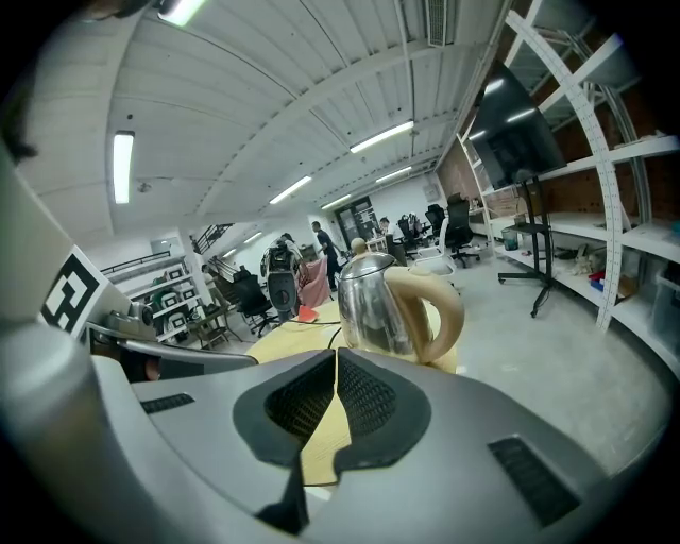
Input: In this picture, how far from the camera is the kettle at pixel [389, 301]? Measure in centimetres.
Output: Depth: 20.6 centimetres.
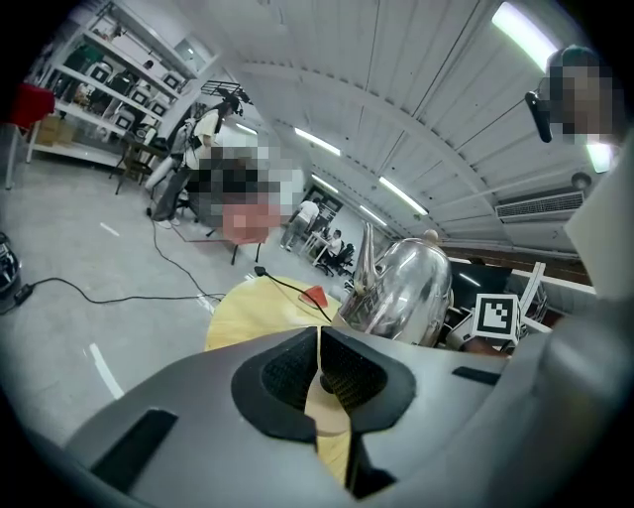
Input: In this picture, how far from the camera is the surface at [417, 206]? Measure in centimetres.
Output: Depth: 267.5 centimetres.
